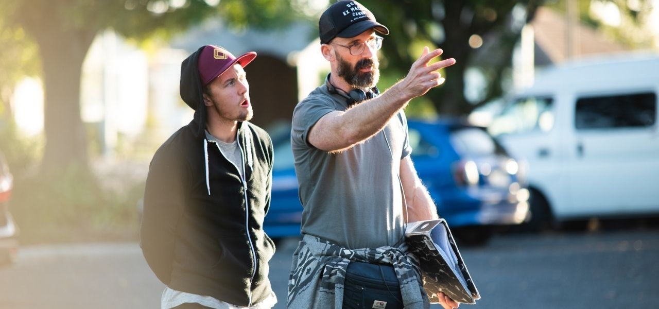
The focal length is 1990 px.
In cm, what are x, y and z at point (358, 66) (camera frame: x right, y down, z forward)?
(11, -33, 750)

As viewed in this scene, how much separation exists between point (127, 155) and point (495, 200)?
42534 millimetres

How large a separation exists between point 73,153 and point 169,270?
23155mm

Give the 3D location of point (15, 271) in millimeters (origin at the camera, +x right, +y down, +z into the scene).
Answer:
(-3386, 1264, 21484)

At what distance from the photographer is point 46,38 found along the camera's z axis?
29.8m

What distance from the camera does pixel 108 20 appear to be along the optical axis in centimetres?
2702

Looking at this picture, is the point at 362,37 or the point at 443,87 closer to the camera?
the point at 362,37

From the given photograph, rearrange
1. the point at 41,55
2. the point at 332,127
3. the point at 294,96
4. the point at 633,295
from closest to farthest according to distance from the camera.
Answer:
the point at 332,127 → the point at 633,295 → the point at 41,55 → the point at 294,96

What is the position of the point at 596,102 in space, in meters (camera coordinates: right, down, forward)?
(3.62, -0.70, 26.98)

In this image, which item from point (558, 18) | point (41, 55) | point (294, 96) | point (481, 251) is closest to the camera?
point (481, 251)

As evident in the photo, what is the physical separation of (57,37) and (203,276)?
898 inches

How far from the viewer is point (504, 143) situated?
27000 millimetres

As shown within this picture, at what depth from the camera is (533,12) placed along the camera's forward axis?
103ft

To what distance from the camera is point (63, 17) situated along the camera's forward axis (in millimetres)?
27937

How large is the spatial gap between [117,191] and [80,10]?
3.23 meters

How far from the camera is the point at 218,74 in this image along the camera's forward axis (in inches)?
297

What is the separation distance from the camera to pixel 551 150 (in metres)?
26.8

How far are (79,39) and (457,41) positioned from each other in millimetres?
5883

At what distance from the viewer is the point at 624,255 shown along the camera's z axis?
22.7 m

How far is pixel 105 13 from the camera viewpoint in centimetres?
2692

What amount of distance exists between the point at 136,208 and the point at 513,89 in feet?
44.3

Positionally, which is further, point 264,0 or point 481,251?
point 264,0

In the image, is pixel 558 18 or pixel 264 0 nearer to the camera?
pixel 264 0
